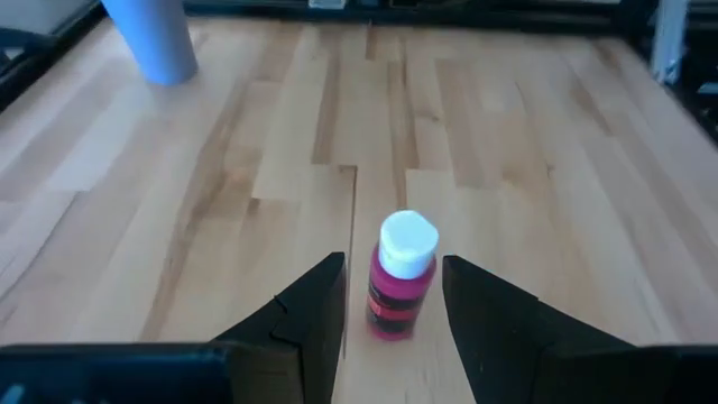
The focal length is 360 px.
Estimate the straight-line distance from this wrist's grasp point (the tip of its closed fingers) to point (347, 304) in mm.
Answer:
149

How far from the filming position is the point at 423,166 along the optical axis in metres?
0.34

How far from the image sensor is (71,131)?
346 millimetres

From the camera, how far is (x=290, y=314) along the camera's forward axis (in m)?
0.07

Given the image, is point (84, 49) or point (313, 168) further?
point (84, 49)

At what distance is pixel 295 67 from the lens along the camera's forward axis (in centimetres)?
43.1

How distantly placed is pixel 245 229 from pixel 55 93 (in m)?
0.29

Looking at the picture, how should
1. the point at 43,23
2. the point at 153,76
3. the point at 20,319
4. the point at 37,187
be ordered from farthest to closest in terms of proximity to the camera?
the point at 43,23
the point at 153,76
the point at 37,187
the point at 20,319

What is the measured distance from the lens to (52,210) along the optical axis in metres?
0.29

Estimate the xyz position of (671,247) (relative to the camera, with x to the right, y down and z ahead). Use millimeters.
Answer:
(248, 34, 288)

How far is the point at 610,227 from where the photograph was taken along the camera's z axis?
29.9cm

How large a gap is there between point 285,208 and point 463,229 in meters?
0.15

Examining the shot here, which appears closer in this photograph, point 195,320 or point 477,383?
point 477,383

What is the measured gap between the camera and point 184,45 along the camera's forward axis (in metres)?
0.39

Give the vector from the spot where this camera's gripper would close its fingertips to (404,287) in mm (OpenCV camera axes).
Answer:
(11, 21, 69)

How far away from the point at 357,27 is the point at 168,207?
355mm

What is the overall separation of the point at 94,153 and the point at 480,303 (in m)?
0.38

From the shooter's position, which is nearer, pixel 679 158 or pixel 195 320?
pixel 195 320

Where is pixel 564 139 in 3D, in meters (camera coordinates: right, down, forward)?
(0.206, -0.067, 0.368)

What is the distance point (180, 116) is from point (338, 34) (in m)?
0.24

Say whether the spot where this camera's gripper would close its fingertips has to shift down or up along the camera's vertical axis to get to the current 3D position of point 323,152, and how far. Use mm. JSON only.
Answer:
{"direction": "up", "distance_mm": 69}

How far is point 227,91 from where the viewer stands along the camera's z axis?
15.63 inches

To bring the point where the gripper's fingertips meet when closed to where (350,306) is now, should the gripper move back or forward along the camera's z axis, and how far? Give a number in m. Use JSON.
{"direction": "forward", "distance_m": 0.138}

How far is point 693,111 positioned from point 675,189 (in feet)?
0.48

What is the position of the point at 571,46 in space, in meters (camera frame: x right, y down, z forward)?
(0.286, -0.217, 0.492)

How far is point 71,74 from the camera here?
0.41 meters

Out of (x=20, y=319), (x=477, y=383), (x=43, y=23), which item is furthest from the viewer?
(x=43, y=23)
